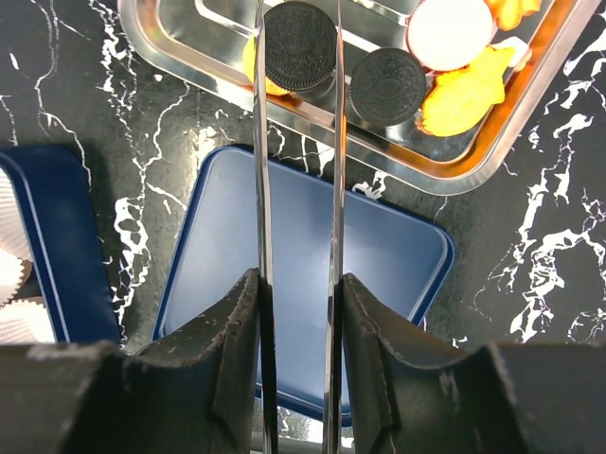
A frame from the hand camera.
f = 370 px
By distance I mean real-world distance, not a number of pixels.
Please determine how far apart the spot at pixel 443,86 and the spot at pixel 201,14 are.
=> They're about 15.7 centimetres apart.
What's the depth to the spot at pixel 426,57?
=> That's 21.5 centimetres.
Work out how far the spot at pixel 201,14 is from the camera's viewpoint.
=> It's about 23.3 centimetres away.
